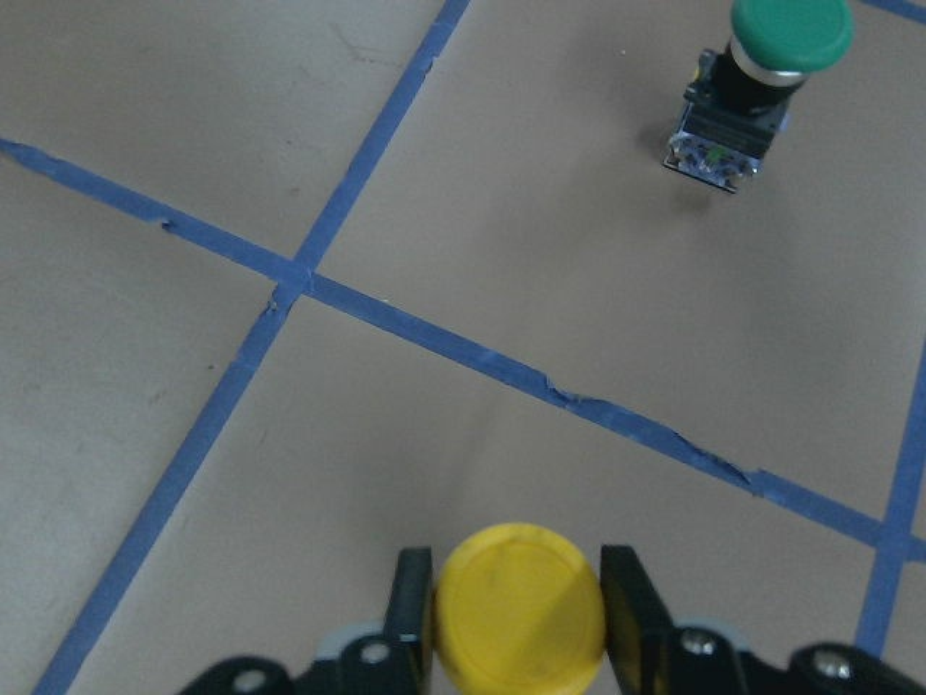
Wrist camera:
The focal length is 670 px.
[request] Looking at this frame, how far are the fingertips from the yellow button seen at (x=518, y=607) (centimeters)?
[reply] Around 1.3 cm, I'd say.
